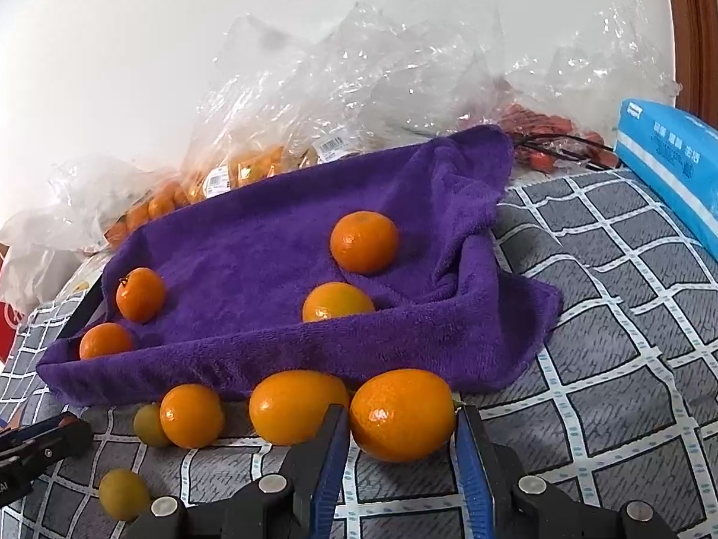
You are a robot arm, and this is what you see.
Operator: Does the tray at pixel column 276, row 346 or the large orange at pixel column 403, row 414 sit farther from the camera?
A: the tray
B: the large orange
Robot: A
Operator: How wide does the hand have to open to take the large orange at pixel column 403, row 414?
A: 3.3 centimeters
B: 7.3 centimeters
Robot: A
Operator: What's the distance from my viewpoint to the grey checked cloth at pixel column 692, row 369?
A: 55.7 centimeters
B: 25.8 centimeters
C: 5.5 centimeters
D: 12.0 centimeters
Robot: D
